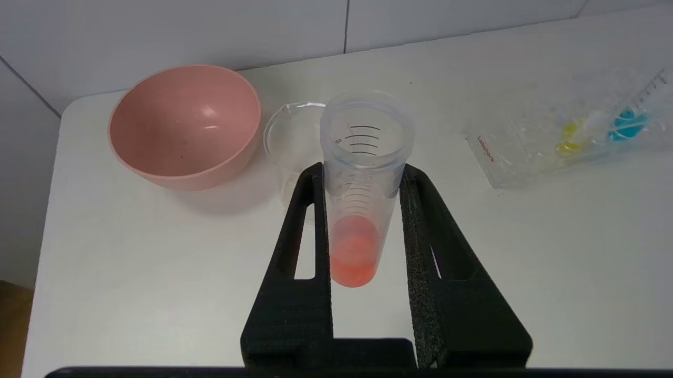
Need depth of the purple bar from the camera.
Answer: Not visible
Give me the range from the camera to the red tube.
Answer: Roughly 12.4 centimetres
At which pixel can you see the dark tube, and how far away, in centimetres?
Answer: Not in frame
